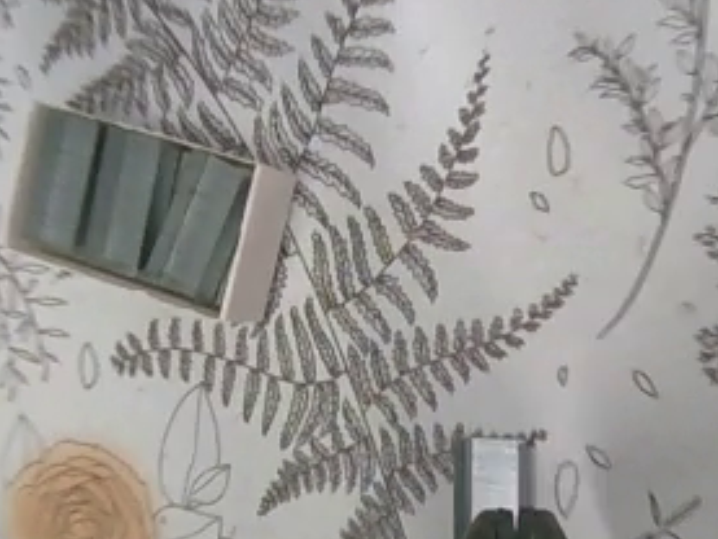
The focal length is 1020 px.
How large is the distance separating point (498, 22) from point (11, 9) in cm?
11.0

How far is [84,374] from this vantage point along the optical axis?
8.85 inches

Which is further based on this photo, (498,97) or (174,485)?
(174,485)

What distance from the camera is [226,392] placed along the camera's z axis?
209 millimetres

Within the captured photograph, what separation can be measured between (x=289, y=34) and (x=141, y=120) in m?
0.037

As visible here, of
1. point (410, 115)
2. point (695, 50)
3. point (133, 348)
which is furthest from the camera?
point (133, 348)

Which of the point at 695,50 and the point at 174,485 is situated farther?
the point at 174,485

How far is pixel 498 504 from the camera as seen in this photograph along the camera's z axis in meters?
0.181

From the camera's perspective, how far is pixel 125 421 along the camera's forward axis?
220 millimetres

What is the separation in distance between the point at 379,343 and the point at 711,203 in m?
0.066

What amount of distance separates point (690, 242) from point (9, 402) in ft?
0.492

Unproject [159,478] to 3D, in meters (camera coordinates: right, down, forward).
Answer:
(-0.041, 0.043, 0.215)

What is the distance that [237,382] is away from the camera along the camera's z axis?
0.208 metres

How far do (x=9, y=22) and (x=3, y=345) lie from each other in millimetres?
69

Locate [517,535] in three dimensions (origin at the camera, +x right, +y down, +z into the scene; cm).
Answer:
(2.0, 3.4, 12.6)

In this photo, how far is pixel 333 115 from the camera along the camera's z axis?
201 mm

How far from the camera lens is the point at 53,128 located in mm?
215

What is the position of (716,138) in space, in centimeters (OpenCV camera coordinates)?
(6.0, -2.2, 16.9)

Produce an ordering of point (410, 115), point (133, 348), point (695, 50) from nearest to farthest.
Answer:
point (695, 50) → point (410, 115) → point (133, 348)

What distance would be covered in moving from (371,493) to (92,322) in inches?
2.84

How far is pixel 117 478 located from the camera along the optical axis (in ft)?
0.720

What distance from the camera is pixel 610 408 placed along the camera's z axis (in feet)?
0.570

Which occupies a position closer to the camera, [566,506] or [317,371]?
[566,506]
